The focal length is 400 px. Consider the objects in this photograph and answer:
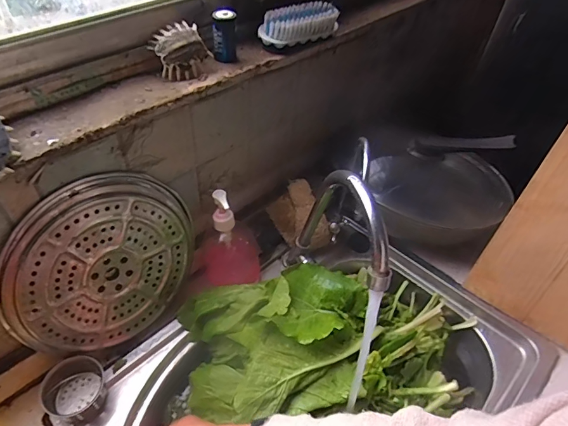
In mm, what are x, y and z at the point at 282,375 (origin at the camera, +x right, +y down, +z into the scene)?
(-3, 209, 516)

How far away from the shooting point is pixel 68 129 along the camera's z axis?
42.2 centimetres

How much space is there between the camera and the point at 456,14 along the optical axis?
85.8 cm

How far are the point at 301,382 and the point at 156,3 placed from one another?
51.4 cm

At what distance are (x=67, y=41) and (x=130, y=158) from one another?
14.4 cm

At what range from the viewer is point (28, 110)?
1.407ft

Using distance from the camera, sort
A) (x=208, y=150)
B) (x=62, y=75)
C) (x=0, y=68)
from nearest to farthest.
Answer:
(x=0, y=68) → (x=62, y=75) → (x=208, y=150)

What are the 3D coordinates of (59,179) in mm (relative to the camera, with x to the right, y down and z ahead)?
(-245, -36, 421)

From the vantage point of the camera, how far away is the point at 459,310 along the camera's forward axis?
0.68m

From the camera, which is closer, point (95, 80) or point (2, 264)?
point (2, 264)

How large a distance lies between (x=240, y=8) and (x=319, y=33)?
4.86 inches

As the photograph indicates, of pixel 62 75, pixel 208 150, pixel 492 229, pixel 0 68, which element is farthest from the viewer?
pixel 492 229

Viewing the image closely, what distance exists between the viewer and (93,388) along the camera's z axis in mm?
521

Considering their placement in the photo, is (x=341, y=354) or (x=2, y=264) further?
(x=341, y=354)

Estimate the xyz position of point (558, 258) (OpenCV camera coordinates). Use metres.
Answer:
(0.392, 0.065, 0.600)

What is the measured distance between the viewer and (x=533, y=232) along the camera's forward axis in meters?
0.61

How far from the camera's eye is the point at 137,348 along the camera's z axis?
0.56 metres

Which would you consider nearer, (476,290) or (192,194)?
(192,194)

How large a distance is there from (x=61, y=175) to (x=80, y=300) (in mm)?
170

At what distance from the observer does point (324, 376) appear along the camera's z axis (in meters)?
0.54

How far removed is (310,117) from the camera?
734mm

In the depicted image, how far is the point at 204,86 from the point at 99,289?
0.967 feet

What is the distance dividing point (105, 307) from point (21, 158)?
0.23 m
